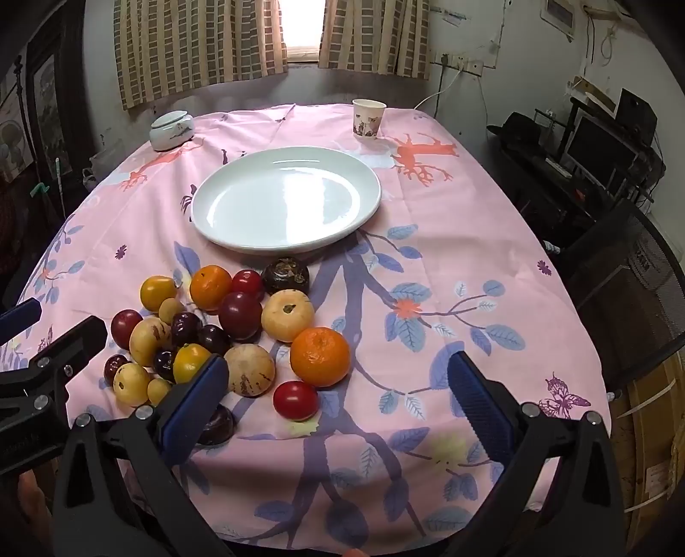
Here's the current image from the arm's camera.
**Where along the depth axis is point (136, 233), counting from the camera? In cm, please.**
The camera is 31.4cm from point (136, 233).

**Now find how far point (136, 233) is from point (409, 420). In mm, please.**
Roughly 430mm.

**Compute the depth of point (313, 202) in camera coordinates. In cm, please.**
The depth is 34.5cm.

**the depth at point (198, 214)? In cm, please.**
The depth is 29.4cm.

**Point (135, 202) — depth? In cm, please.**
Roughly 36.6cm from the viewpoint.

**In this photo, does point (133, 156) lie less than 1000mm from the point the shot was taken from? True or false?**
True.

